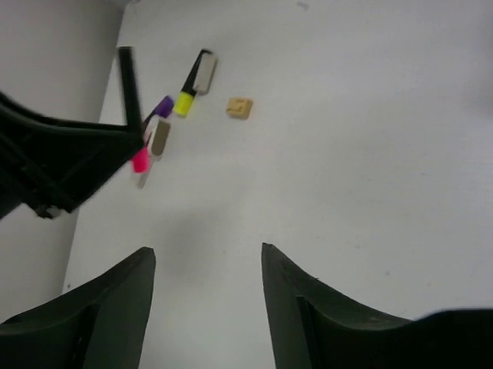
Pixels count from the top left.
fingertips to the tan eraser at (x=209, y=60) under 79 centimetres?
yes
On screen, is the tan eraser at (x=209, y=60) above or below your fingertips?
above
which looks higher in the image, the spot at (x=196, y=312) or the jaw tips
the jaw tips
